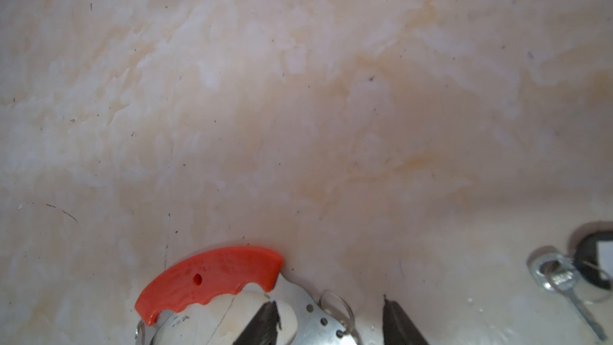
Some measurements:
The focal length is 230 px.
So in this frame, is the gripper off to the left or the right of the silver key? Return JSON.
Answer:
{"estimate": "left"}
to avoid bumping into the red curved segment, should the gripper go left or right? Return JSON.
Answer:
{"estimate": "right"}
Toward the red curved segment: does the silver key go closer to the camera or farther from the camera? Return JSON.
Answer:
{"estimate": "farther"}
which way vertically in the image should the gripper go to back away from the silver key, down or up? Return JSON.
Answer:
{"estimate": "down"}
